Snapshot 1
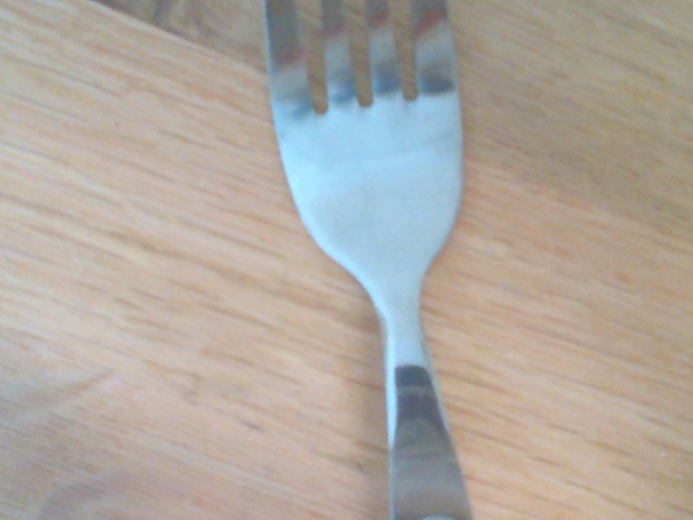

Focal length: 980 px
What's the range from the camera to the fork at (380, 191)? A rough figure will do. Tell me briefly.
Roughly 14 cm.

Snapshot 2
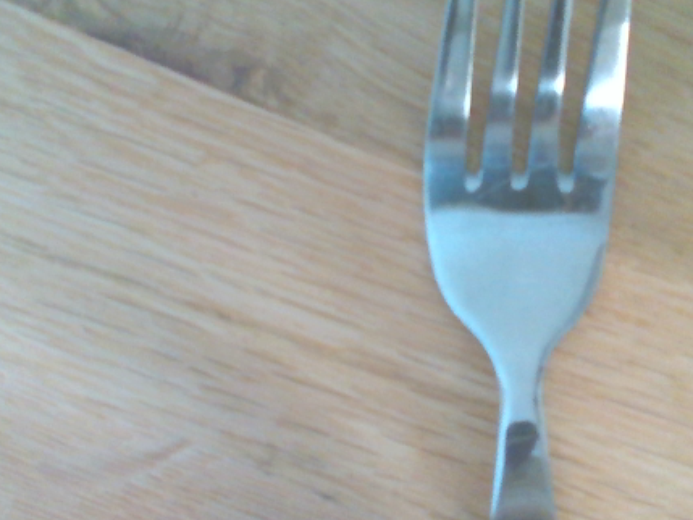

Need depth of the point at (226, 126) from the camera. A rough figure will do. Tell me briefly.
Maybe 14 cm.

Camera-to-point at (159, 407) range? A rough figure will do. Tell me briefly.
14 cm from the camera.

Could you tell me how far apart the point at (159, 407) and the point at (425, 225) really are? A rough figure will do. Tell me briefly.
About 5 cm.

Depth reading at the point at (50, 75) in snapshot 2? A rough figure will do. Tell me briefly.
14 cm from the camera.

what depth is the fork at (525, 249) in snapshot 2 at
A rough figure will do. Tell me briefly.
Depth: 14 cm.

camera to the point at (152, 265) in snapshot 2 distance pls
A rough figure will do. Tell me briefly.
That's 14 cm.

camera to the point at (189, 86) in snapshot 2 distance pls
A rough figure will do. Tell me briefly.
I'd say 14 cm.

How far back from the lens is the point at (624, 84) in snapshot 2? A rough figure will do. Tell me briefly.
Somewhere near 14 cm.

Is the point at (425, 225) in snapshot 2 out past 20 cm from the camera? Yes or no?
No.

